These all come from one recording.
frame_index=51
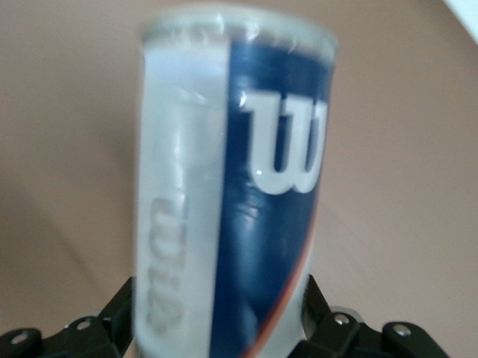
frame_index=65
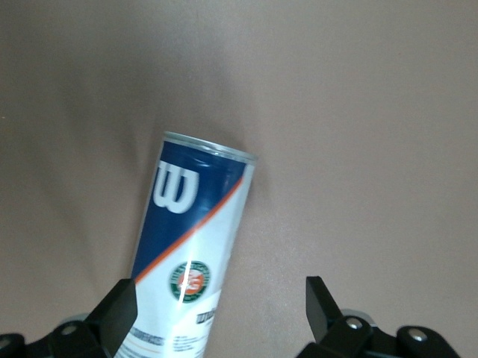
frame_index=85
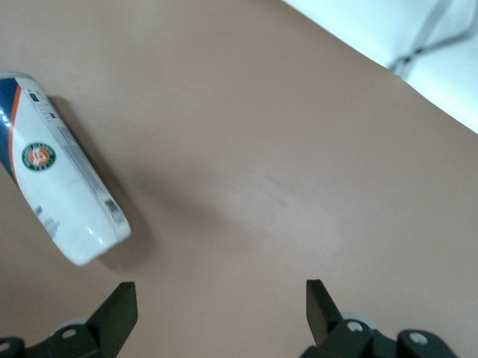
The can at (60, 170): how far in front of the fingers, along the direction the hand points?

146mm

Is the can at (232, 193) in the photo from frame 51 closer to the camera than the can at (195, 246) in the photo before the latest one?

Yes

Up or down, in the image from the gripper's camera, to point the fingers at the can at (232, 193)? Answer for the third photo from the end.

Up

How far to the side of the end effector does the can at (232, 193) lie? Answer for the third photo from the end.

Right 7mm

